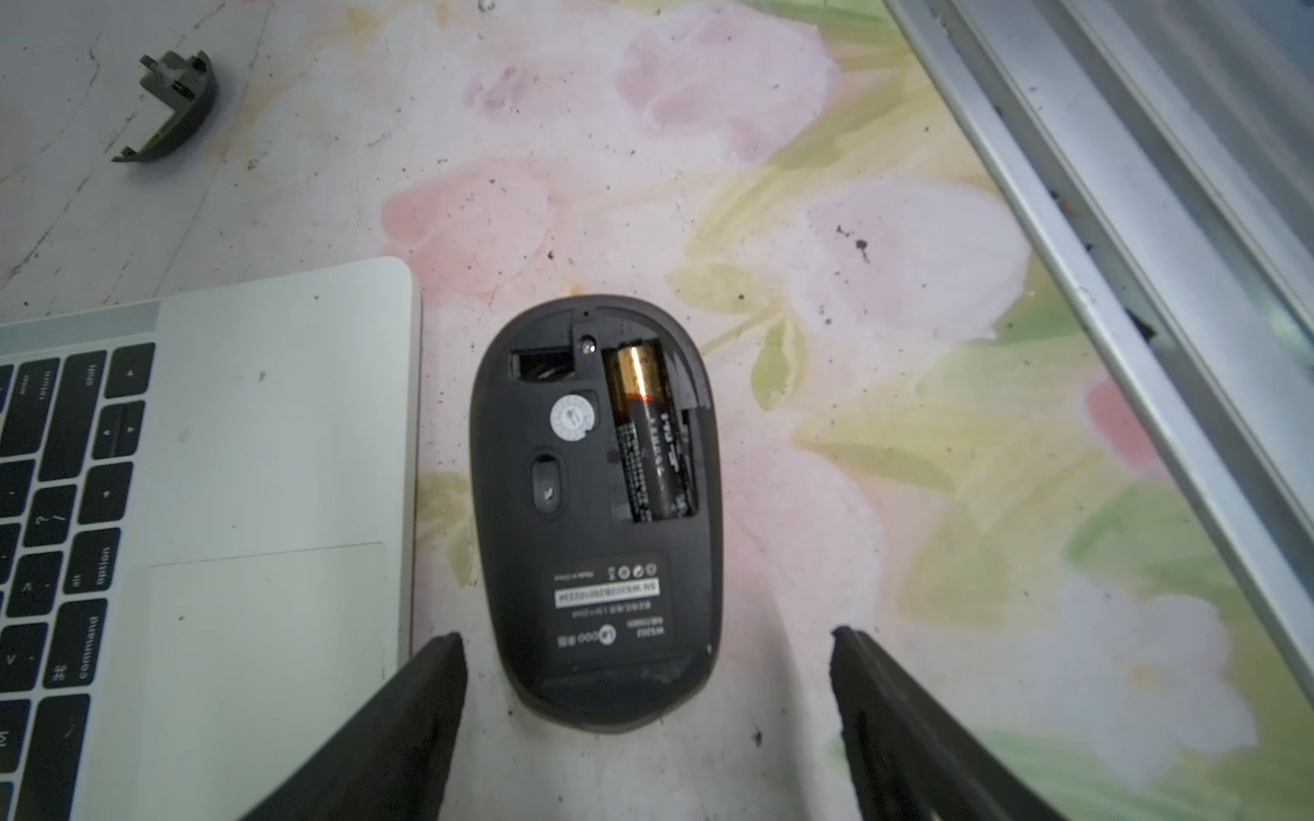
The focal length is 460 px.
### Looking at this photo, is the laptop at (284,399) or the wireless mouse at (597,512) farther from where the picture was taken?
laptop

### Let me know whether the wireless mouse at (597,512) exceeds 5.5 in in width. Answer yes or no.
No.

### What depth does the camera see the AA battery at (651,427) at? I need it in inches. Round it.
4

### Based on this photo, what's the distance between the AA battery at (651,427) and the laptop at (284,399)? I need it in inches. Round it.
5

